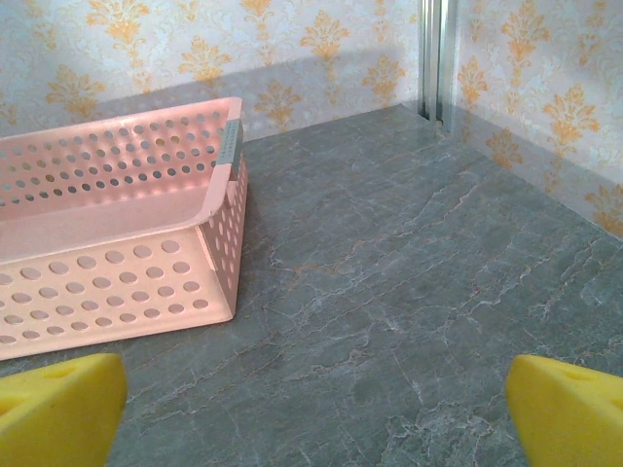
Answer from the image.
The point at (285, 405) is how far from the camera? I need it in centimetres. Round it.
Approximately 19 centimetres.
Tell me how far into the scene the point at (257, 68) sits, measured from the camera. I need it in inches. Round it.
Approximately 18 inches.
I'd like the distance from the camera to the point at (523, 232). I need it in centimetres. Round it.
Approximately 27 centimetres.
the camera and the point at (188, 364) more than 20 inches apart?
No.
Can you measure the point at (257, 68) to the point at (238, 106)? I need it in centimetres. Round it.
Approximately 15 centimetres.
